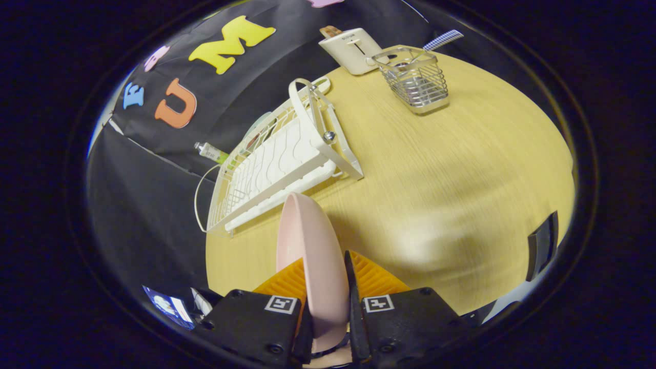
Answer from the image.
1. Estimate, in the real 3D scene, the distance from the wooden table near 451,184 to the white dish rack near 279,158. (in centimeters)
33.6
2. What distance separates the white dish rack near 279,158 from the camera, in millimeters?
358
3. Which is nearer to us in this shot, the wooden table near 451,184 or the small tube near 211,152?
wooden table
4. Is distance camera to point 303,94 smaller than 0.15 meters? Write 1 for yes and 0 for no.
0
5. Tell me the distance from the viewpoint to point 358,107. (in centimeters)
28.6
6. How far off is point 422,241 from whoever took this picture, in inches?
5.8
